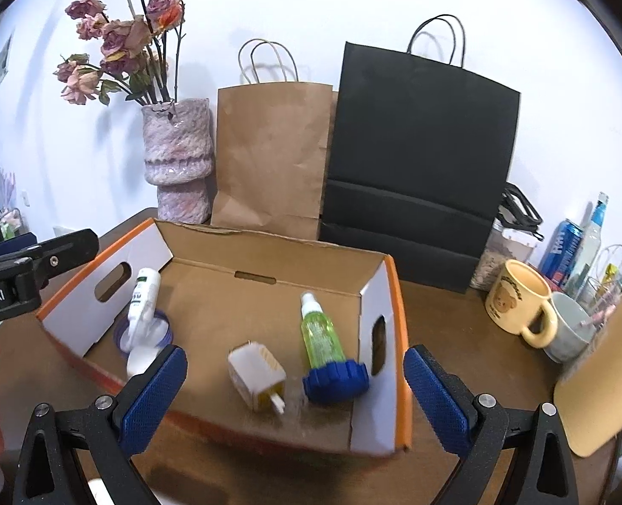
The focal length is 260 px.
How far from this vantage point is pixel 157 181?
0.38 meters

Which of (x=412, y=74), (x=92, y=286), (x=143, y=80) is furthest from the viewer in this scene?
(x=143, y=80)

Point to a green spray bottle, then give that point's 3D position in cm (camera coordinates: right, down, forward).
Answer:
(320,333), at (0.9, 7.4, 22.9)

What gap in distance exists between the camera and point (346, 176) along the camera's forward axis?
1.100ft

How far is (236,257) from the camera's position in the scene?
0.33 m

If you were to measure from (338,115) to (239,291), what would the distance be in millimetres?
258

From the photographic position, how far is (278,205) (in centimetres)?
40.9

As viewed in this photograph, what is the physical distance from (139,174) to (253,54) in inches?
15.49

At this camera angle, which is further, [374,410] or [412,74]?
[412,74]

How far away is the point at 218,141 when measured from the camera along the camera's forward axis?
41.4cm

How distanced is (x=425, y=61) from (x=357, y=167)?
179 mm

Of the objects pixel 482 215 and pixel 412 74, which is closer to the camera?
pixel 412 74

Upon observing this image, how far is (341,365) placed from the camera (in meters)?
0.18

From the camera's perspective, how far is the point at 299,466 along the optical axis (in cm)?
14.7

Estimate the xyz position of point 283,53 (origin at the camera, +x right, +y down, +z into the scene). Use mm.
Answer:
(-40, -344, 351)

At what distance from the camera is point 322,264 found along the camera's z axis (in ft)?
1.03

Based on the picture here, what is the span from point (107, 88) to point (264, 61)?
0.28 meters

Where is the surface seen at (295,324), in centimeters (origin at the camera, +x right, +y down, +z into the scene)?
(-1.7, 7.9, 27.9)
